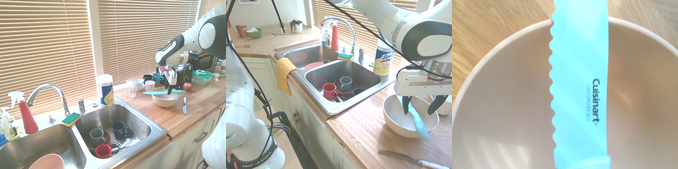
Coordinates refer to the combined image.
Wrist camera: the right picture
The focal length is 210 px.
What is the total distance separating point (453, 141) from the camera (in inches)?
5.61

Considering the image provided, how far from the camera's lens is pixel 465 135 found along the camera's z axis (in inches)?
6.12

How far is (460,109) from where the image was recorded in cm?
14.6

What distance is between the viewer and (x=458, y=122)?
0.15 m
